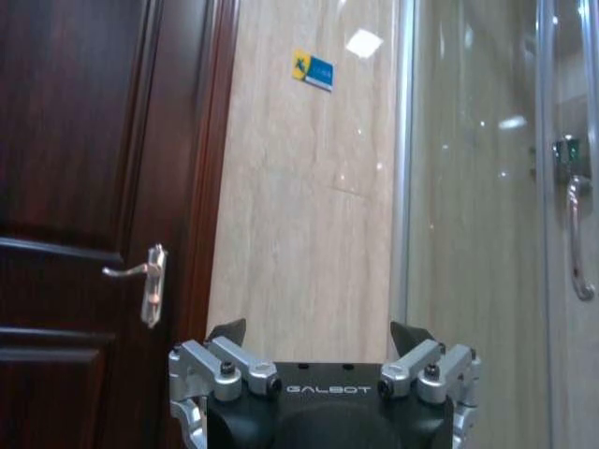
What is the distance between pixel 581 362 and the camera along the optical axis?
0.48 metres

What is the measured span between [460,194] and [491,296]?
0.661 ft

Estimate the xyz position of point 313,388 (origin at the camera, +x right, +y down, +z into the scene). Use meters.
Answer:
(0.002, 0.047, 0.118)

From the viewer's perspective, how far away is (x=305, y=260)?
0.76 metres

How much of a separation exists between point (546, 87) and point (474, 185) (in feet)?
0.61

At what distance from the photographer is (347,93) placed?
0.87 meters

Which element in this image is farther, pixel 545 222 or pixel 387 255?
pixel 387 255

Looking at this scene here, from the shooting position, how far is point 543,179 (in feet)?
1.81

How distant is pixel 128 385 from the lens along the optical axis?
67.1cm

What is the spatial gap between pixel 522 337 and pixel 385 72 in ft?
2.13

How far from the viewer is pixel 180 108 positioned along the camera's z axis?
2.515ft

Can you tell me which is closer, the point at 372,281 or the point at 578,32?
the point at 578,32

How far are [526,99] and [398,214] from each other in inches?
14.14

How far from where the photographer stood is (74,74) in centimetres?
68.7

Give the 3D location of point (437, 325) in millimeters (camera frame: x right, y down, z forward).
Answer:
(317, 182, 736)

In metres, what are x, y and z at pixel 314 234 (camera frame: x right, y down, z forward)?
(0.018, 0.015, 0.779)

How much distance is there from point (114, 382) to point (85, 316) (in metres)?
0.12

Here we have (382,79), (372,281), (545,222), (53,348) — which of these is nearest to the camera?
(545,222)

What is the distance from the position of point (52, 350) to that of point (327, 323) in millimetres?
602

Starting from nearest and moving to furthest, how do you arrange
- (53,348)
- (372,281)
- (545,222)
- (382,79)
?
(545,222) < (53,348) < (372,281) < (382,79)

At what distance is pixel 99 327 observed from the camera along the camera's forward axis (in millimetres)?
661

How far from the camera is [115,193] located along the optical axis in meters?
0.70

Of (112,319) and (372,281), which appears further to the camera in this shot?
(372,281)
